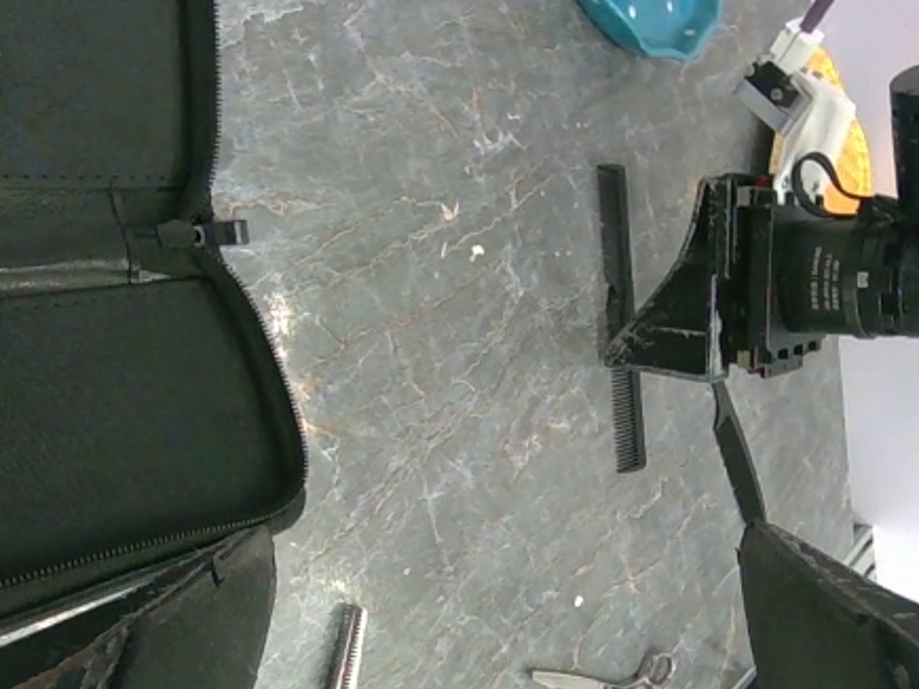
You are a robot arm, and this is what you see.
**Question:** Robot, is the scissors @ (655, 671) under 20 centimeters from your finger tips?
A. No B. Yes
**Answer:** A.

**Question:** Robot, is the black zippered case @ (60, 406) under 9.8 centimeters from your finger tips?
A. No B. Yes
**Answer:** A.

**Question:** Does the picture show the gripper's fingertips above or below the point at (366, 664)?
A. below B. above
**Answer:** B.

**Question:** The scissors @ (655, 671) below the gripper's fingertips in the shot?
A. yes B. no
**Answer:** A.

